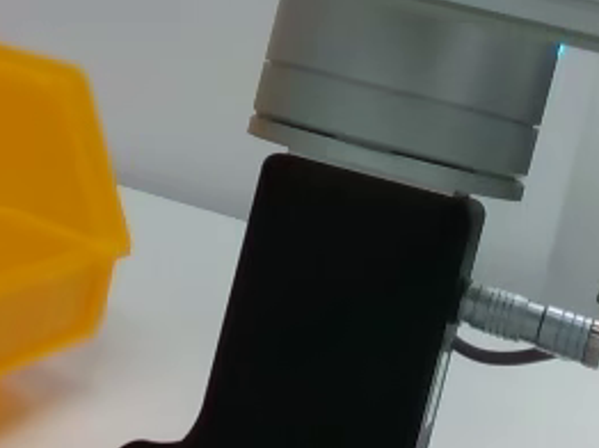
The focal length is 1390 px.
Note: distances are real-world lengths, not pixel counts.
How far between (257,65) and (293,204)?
63.5 cm

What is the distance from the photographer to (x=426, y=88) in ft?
0.732

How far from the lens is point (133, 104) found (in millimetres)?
878

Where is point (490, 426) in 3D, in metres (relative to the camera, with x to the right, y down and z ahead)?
(0.081, 0.086, 0.610)

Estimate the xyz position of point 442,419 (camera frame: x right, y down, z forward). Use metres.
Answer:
(0.060, 0.082, 0.603)

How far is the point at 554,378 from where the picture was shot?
69.0cm

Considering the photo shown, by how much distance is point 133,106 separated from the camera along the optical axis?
87.8 centimetres

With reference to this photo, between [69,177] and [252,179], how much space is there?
35.6 centimetres

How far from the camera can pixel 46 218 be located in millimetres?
529

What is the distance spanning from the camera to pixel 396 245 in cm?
23.1

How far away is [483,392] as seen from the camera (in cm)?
64.6

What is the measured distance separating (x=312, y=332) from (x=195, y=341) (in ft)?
1.292

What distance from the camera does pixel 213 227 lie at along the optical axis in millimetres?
820

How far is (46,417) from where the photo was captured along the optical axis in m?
0.516

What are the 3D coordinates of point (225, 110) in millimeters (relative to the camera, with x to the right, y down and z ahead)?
(-46, -71, 868)

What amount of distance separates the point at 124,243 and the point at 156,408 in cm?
6.7
